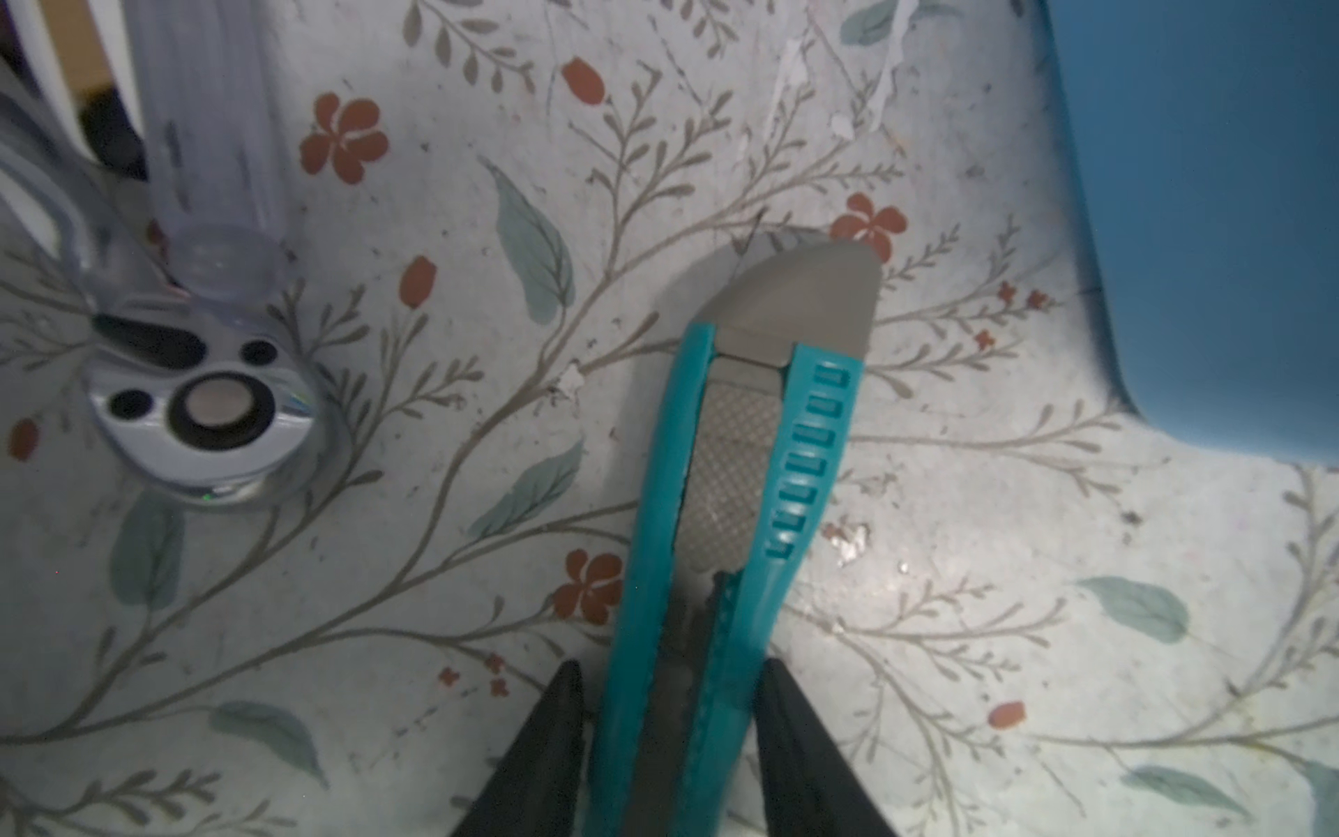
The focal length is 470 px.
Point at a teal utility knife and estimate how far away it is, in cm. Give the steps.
Position in the image: (769, 364)
Endpoints: (637, 518), (801, 560)
Size in pixels = sqrt((801 - 637)^2 + (560 - 518)^2) = 169 px
Real size ≈ 3.0 cm
Depth = focal length * real size / size in pixels = 470 * 3.0 / 169 = 8.3 cm
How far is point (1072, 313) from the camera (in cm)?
9.7
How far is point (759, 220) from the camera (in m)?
0.095
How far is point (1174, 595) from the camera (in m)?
0.101
